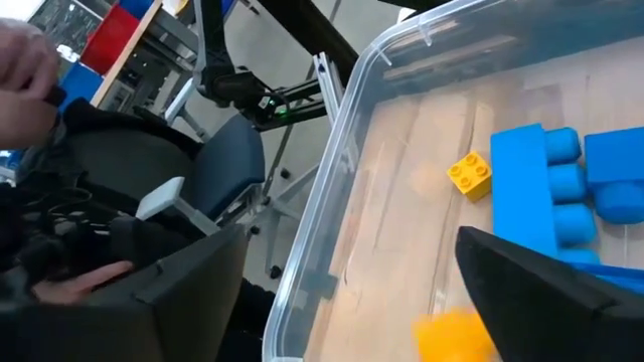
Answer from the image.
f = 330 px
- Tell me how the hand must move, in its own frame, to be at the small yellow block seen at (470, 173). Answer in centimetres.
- Shift 12.1 cm right, 3.9 cm down and 17.9 cm forward.
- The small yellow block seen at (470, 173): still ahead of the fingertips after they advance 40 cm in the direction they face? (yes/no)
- no
